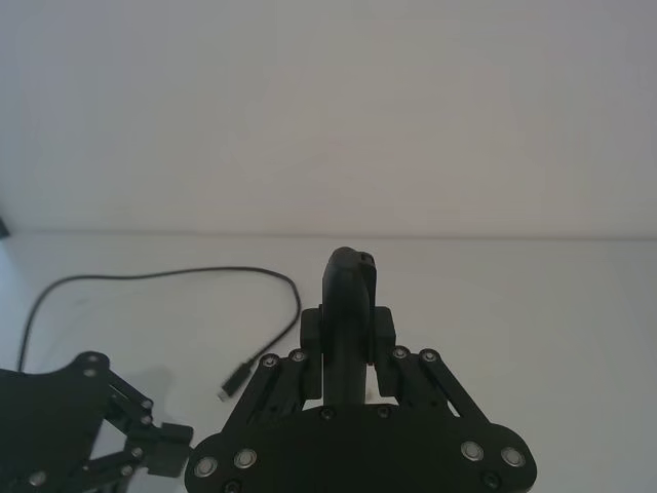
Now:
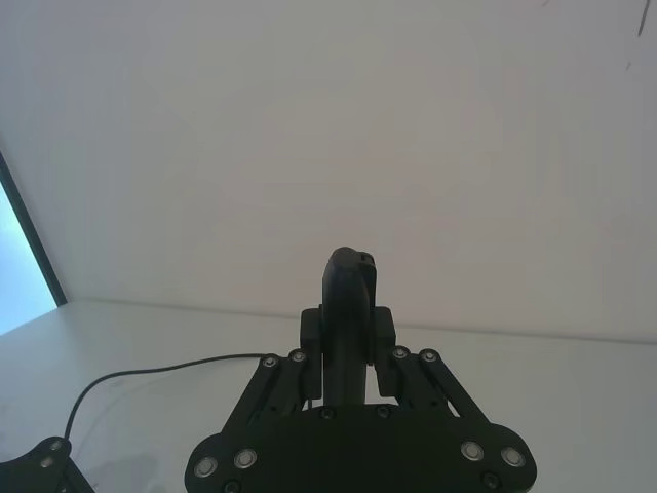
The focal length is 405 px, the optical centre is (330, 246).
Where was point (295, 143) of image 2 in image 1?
[271, 40]
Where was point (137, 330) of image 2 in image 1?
[98, 252]
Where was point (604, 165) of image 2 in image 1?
[585, 63]
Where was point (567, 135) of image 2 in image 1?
[553, 30]
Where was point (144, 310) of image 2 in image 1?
[104, 234]
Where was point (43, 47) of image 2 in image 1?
out of view
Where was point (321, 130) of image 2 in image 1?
[301, 26]
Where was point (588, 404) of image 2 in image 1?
[561, 289]
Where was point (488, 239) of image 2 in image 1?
[468, 144]
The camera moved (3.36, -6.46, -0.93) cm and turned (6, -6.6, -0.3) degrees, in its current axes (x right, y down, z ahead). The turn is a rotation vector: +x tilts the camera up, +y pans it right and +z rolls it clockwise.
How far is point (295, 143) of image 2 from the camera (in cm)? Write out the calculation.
Same point in image 1: (271, 40)
Lens distortion: small
Corrected for the turn = (271, 40) rotated by (-6, 6.6, 0.3) degrees = (321, 92)
Shift in y = 92 - 143 = -51 px
Pixels from centre = 92 - 246 = -154 px
Depth = (focal length * move down - pixels from centre * move ahead) / shift = (405 * (-6.46) - (-154) * (-0.93)) / (-51) = (-2616.3 - 143.22) / (-51) = -2759.52 / (-51) = 54.1 cm
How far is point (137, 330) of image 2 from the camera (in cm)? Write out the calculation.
Same point in image 1: (98, 252)
Lens distortion: small
Corrected for the turn = (98, 252) rotated by (-6, 6.6, 0.3) degrees = (155, 292)
Shift in y = 292 - 330 = -38 px
Pixels from centre = 292 - 246 = 46 px
Depth = (focal length * move down - pixels from centre * move ahead) / shift = (405 * (-6.46) - 46 * (-0.93)) / (-38) = (-2616.3 - (-42.78)) / (-38) = -2573.52 / (-38) = 67.7 cm
